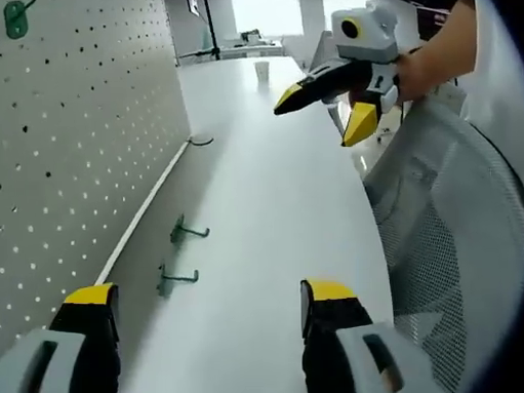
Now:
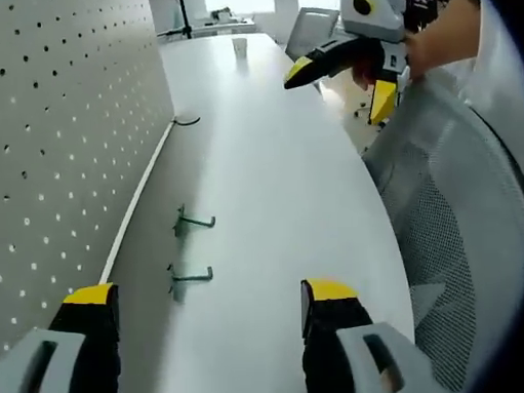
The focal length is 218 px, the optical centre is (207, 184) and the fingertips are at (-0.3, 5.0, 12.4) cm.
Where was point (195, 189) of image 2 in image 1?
[198, 203]
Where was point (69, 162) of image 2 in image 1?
[85, 170]
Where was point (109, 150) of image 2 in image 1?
[122, 163]
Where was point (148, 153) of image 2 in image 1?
[159, 169]
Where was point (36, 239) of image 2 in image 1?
[37, 244]
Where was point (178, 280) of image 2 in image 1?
[167, 278]
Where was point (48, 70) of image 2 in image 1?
[73, 93]
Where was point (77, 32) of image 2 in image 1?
[99, 60]
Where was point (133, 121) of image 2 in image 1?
[148, 140]
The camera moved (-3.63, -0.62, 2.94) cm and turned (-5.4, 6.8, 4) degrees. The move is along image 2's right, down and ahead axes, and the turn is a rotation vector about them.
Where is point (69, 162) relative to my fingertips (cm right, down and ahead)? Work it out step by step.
In image 1: (85, 170)
Lens distortion: too large to triangulate
Depth by eye ≈ 17.1 cm
Right of the camera ≈ -12.8 cm
Down from the camera ≈ -2.0 cm
From the fingertips = (right, down, depth) - fingertips = (-12.8, -2.0, 17.1) - (-0.3, 5.0, 12.4) = (-12.5, -7.0, 4.7) cm
Would closing now pinch that exact spot? no
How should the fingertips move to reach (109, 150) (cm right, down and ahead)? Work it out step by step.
In image 1: (122, 163)
Lens distortion: too large to triangulate
Depth by eye ≈ 23.7 cm
Right of the camera ≈ -11.7 cm
Down from the camera ≈ -4.0 cm
From the fingertips = (right, down, depth) - fingertips = (-11.7, -4.0, 23.7) - (-0.3, 5.0, 12.4) = (-11.4, -9.0, 11.3) cm
Would closing now pinch that exact spot? no
